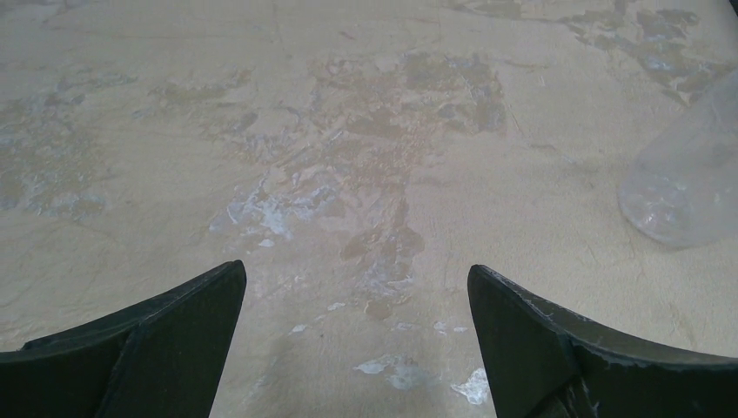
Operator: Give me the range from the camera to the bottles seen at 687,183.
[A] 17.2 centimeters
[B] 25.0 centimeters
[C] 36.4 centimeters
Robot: [B] 25.0 centimeters
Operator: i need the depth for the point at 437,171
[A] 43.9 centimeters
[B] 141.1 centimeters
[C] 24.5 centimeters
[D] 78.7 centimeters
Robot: [C] 24.5 centimeters
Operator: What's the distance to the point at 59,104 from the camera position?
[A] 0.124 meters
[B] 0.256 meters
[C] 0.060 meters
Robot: [B] 0.256 meters
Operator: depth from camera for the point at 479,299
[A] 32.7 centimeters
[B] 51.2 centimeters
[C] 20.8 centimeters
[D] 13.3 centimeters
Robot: [D] 13.3 centimeters
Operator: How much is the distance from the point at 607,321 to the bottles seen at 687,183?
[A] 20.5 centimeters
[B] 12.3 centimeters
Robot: [B] 12.3 centimeters
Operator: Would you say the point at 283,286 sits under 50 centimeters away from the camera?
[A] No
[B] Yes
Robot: [B] Yes
